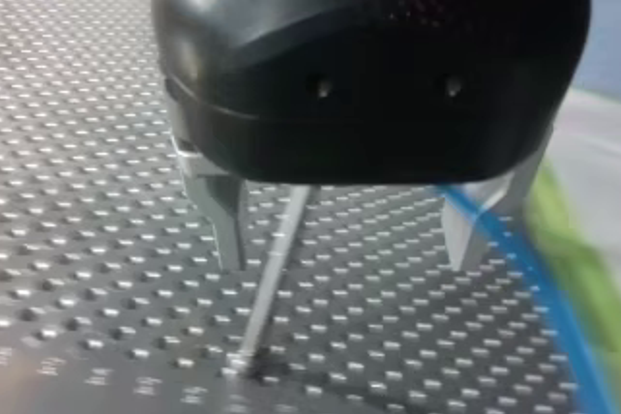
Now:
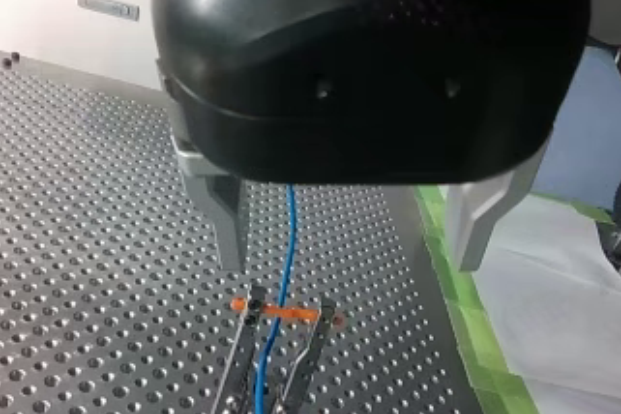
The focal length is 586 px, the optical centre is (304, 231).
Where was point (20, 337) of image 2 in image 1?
[74, 159]
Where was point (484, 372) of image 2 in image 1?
[556, 239]
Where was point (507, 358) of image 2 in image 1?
[581, 231]
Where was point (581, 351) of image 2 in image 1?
out of view
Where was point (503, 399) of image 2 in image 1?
[576, 263]
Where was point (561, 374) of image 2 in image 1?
out of view
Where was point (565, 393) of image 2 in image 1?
out of view
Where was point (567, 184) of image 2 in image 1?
out of view
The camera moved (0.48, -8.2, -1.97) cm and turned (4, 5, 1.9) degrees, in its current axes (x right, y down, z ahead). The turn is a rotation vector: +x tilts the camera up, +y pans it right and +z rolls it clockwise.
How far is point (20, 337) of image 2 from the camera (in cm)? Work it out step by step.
In image 1: (74, 159)
Lens distortion: small
With the camera's turn undone = (74, 159) rotated by (-4, -5, -1.9) degrees = (13, 207)
Disparity in y = 207 - 337 = -130 px
Pixels from centre = 207 - 231 = -24 px
Depth = (focal length * move down - pixels from centre * move ahead) / disparity = (586 * (-8.2) - (-24) * (-1.97)) / (-130) = (-4805.2 - 47.28) / (-130) = -4852.48 / (-130) = 37.3 cm
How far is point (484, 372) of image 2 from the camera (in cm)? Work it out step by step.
In image 1: (556, 239)
Lens distortion: small
With the camera's turn undone = (556, 239) rotated by (-4, -5, -1.9) degrees = (499, 272)
Disparity in y = 272 - 372 = -100 px
Pixels from centre = 272 - 231 = 41 px
Depth = (focal length * move down - pixels from centre * move ahead) / disparity = (586 * (-8.2) - 41 * (-1.97)) / (-100) = (-4805.2 - (-80.77)) / (-100) = -4724.43 / (-100) = 47.2 cm
